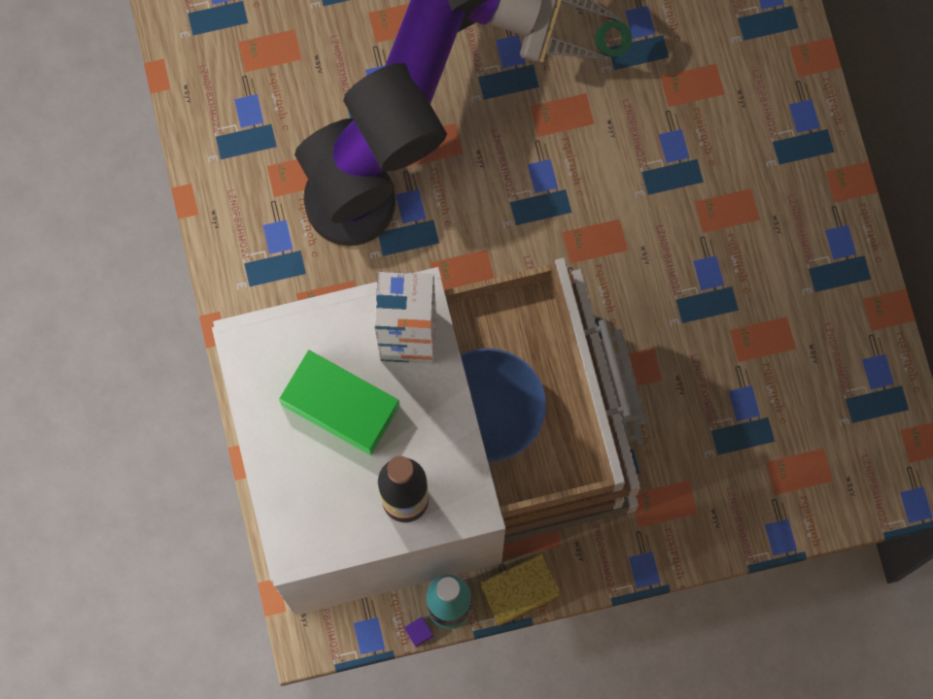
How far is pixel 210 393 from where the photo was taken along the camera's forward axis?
12.973ft

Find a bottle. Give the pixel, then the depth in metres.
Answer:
[449, 601], 2.973 metres

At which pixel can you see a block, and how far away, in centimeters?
(418, 632), 315.0 centimeters

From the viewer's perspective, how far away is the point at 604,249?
3.297m

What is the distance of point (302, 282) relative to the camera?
3286 mm

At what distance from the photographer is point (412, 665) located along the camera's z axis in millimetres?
3848

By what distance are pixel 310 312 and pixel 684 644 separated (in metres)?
1.226

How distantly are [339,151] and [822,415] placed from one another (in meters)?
0.793

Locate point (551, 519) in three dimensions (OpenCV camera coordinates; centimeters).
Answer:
(11.6, 23.3, 307.4)

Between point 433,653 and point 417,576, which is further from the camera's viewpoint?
point 433,653

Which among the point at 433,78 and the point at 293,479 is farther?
the point at 433,78

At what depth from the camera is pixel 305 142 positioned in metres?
3.127

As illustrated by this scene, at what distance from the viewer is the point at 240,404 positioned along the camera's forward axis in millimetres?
2899

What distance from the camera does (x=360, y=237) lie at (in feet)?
10.717

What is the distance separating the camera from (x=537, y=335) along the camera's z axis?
299.9 cm

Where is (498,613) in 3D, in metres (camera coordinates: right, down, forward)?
(0.044, 0.368, 3.137)

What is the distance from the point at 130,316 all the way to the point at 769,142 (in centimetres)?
125.6

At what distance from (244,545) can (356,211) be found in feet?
3.063
